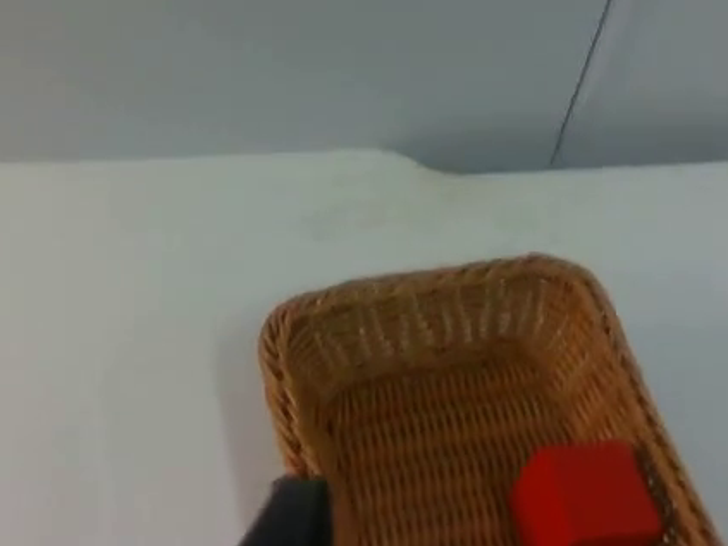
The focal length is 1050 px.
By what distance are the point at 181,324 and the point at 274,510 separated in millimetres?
484

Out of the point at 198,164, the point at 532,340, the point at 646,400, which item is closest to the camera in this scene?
the point at 646,400

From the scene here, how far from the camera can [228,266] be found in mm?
646

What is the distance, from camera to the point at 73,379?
582mm

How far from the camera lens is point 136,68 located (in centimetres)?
64.2

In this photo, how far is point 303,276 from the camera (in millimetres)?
649

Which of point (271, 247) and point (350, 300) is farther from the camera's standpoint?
point (271, 247)

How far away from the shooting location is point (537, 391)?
0.60 meters

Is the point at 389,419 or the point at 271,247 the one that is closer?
the point at 389,419

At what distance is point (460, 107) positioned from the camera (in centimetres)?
71.5

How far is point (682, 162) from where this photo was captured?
0.76m

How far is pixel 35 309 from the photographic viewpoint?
0.61 metres

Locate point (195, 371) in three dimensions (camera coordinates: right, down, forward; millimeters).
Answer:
(-95, 55, 595)

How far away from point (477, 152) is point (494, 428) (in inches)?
9.55

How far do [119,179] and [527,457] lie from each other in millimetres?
311

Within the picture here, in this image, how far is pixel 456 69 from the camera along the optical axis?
686 millimetres

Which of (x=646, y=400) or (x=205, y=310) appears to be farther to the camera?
(x=205, y=310)

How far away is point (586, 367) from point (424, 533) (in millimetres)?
128

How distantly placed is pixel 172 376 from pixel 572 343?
22.4 cm

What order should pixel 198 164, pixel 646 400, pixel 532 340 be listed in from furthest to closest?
pixel 198 164
pixel 532 340
pixel 646 400

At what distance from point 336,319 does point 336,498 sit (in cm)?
9.4

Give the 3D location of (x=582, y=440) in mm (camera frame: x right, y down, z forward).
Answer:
(118, 90, 576)

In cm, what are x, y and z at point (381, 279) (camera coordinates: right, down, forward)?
(0.9, 0.4, 57.2)
